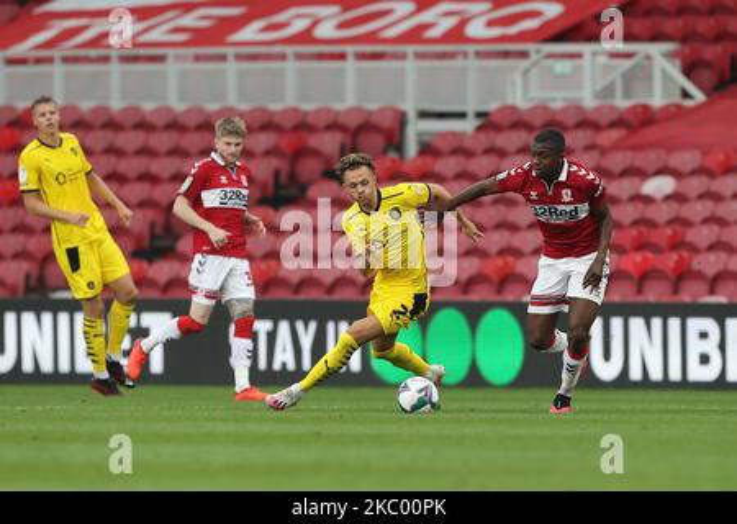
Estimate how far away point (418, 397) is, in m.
13.438
